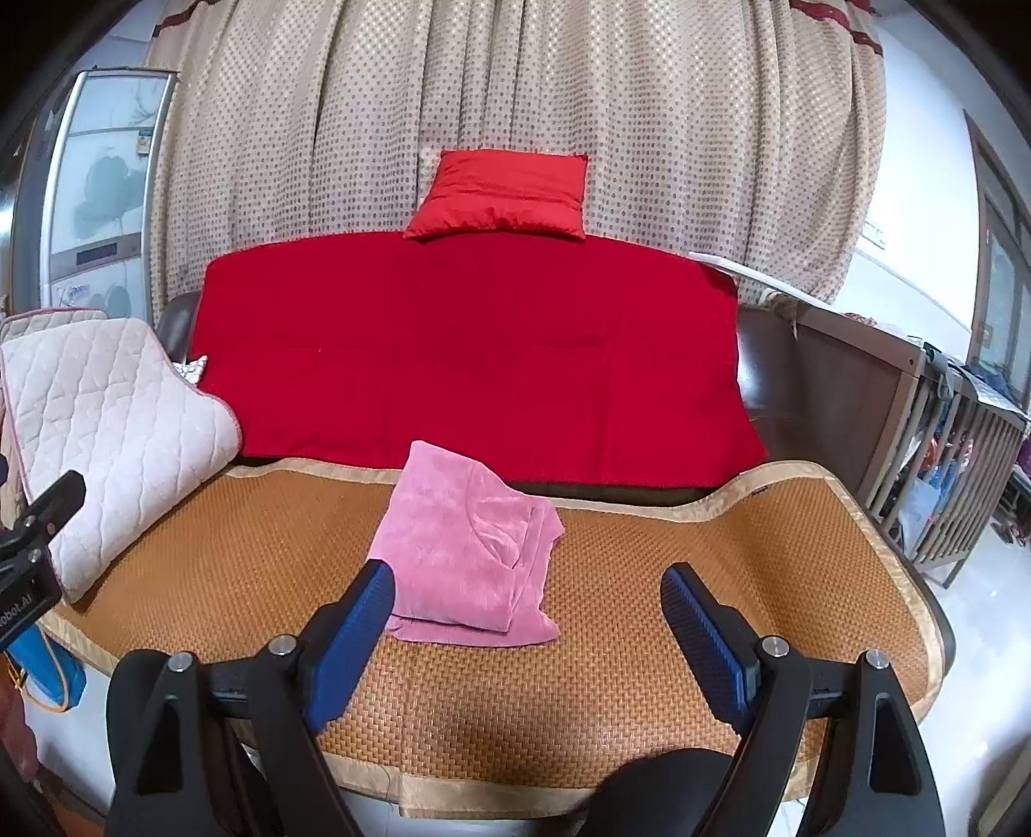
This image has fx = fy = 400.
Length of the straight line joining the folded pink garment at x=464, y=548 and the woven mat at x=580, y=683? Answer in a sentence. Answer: Taking depth into account, the folded pink garment and the woven mat are 189 mm apart.
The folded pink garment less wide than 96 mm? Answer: no
